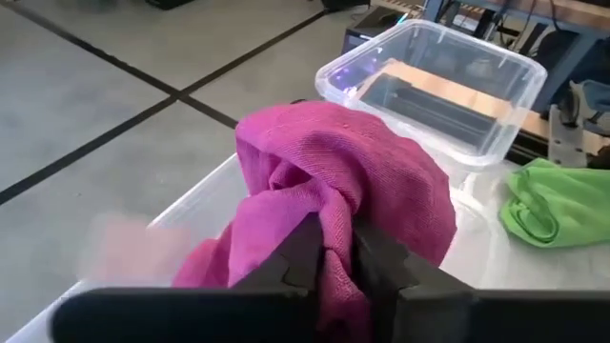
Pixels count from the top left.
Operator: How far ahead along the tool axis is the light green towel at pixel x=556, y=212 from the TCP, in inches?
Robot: 9.3
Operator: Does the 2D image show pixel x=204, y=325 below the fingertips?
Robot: yes
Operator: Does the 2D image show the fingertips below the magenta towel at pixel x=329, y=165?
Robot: yes
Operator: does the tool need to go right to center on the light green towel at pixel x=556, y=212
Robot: yes
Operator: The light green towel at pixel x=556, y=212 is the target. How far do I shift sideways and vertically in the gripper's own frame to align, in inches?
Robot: 11.4 right; 4.5 down
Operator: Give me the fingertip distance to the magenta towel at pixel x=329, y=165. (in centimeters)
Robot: 2.6
